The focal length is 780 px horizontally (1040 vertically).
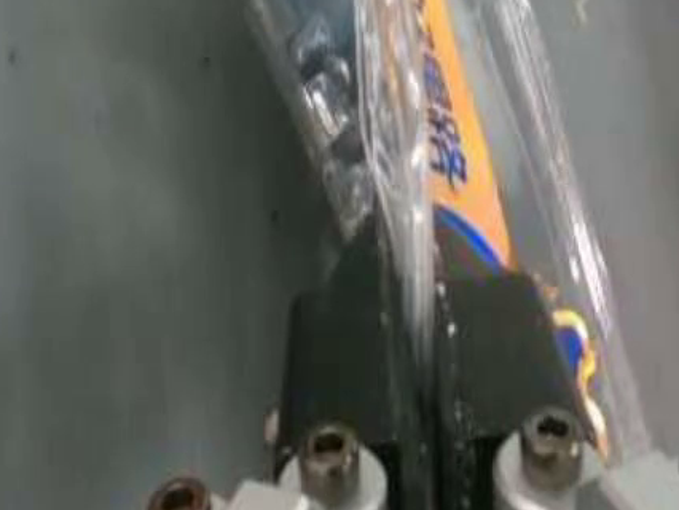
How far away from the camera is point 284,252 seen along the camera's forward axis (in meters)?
0.16

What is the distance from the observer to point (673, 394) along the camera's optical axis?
0.808 feet

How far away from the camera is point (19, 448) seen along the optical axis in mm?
110

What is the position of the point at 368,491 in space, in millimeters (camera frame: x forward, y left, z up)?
(93, -3, -21)

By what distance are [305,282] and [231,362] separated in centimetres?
2.5

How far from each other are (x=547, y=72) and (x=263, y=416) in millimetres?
156

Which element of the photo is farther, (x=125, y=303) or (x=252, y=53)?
(x=252, y=53)

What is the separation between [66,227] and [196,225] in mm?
25

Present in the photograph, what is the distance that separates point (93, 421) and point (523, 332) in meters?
0.07

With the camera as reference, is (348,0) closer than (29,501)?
No

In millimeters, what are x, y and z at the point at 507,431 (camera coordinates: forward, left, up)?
(99, -21, -17)

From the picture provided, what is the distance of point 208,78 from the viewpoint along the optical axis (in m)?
0.16

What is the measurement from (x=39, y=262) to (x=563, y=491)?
0.08 meters

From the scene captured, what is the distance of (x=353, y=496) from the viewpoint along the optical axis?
0.304 ft

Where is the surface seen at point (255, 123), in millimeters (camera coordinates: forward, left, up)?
(161, 18, 21)

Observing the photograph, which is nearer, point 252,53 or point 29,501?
point 29,501

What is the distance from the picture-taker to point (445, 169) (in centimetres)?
14.0

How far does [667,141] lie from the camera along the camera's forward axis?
313 mm

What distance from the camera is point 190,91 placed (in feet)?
0.50

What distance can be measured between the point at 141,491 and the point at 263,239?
4.7 centimetres

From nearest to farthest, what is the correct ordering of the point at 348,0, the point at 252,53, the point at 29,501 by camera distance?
the point at 29,501, the point at 348,0, the point at 252,53

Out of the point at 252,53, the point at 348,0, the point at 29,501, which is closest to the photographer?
the point at 29,501

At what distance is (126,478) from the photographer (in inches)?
4.71
